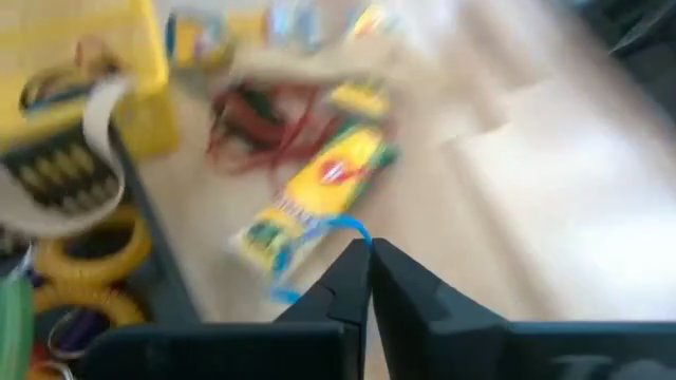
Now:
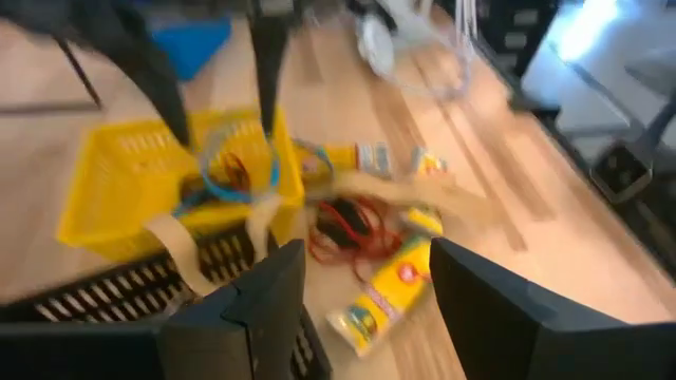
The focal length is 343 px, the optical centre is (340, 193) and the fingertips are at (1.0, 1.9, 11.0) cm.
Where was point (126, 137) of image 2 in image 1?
out of view
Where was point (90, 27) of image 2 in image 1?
out of view
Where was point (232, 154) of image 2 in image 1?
[97, 40]
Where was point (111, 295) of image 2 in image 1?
out of view
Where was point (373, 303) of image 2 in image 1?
[284, 215]
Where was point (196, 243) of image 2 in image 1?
[8, 158]
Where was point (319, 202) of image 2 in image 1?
[219, 92]
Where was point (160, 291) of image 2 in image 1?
out of view
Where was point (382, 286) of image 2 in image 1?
[298, 192]
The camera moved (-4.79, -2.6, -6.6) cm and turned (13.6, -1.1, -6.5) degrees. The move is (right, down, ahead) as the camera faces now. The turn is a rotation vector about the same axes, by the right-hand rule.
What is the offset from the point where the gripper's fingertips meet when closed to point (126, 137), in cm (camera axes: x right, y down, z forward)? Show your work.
Match in image 1: out of view, so can't triangulate
Estimated depth ≈ 27.8 cm
Right of the camera ≈ -17.5 cm
Down from the camera ≈ -4.6 cm
From the fingertips = (right, down, depth) - fingertips = (-17.5, -4.6, 27.8) - (1.0, 1.9, 11.0) = (-18.5, -6.5, 16.8) cm
Would the fingertips close on that exact spot? no
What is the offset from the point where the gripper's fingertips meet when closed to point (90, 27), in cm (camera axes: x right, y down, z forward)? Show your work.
Match in image 1: out of view, so can't triangulate
Estimated depth ≈ 18.1 cm
Right of the camera ≈ -13.4 cm
Down from the camera ≈ -8.9 cm
From the fingertips = (right, down, depth) - fingertips = (-13.4, -8.9, 18.1) - (1.0, 1.9, 11.0) = (-14.4, -10.8, 7.1) cm
Would the fingertips close on that exact spot? no
